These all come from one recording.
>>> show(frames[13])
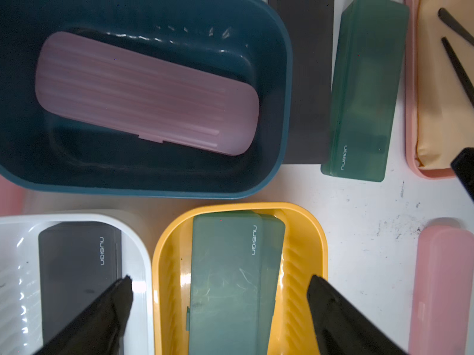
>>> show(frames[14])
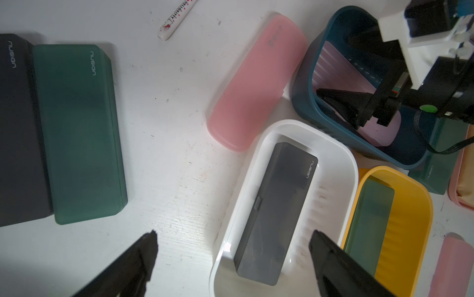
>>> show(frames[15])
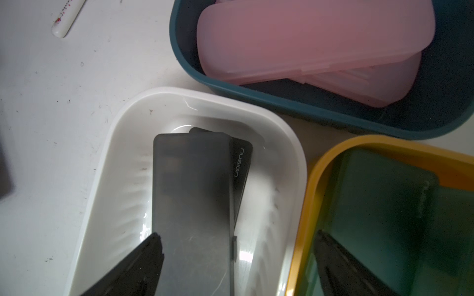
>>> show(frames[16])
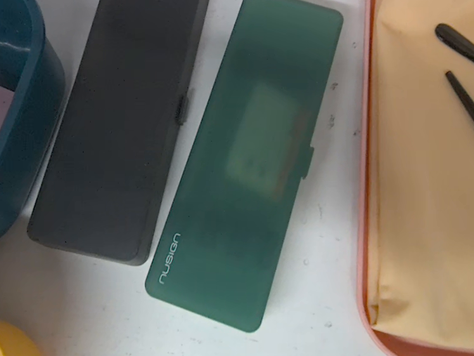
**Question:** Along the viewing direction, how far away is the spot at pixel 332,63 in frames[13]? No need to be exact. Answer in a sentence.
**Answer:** The scene depth at the spot at pixel 332,63 in frames[13] is 0.25m.

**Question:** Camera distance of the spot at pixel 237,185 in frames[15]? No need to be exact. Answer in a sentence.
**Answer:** The photo places the spot at pixel 237,185 in frames[15] at a depth of 0.16m.

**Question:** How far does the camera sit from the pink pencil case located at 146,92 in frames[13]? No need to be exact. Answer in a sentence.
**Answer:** The photo places the pink pencil case located at 146,92 in frames[13] at a depth of 0.19m.

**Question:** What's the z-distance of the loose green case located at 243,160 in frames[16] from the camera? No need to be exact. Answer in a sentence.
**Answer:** The range from the camera to the loose green case located at 243,160 in frames[16] is 0.26m.

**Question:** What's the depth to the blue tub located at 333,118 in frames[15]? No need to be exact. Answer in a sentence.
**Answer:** The distance between the lens and the blue tub located at 333,118 in frames[15] is 0.13m.

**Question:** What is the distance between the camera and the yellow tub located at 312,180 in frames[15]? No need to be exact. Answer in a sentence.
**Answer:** The yellow tub located at 312,180 in frames[15] is at a depth of 0.12m.

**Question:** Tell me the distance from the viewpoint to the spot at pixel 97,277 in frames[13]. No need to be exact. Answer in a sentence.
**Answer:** The distance from the camera to the spot at pixel 97,277 in frames[13] comes out to 0.19m.

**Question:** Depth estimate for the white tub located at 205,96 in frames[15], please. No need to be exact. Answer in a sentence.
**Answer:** The scene depth at the white tub located at 205,96 in frames[15] is 0.13m.

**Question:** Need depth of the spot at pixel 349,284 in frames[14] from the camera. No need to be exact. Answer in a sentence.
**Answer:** From where the picture was taken, the spot at pixel 349,284 in frames[14] is about 0.07m away.

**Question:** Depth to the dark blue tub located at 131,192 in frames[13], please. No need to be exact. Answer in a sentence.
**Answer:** From the lens, the dark blue tub located at 131,192 in frames[13] is about 0.16m away.

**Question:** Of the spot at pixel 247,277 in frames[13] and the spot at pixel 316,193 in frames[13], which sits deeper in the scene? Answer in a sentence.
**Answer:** When the spot at pixel 247,277 in frames[13] and the spot at pixel 316,193 in frames[13] are compared by camera distance, the farther is the spot at pixel 316,193 in frames[13].

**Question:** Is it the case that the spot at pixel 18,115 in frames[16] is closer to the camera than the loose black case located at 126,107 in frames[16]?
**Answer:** yes

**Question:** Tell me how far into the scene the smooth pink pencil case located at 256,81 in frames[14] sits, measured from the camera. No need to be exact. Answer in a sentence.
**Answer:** The range from the camera to the smooth pink pencil case located at 256,81 in frames[14] is 0.26m.

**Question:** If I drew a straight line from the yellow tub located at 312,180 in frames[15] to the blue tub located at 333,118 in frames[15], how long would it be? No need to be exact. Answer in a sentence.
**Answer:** From the yellow tub located at 312,180 in frames[15] to the blue tub located at 333,118 in frames[15] it is 0.05m.

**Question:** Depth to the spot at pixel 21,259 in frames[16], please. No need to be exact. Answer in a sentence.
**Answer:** The estimated depth of the spot at pixel 21,259 in frames[16] from the camera is 0.27m.

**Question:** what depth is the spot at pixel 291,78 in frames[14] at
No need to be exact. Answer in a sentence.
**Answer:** From the lens, the spot at pixel 291,78 in frames[14] is about 0.28m away.

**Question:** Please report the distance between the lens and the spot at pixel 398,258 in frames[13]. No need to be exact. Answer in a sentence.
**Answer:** The range from the camera to the spot at pixel 398,258 in frames[13] is 0.31m.

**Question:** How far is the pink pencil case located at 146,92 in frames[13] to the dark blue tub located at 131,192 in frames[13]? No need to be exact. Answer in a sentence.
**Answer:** The pink pencil case located at 146,92 in frames[13] and the dark blue tub located at 131,192 in frames[13] sit about 0.10m from each other.

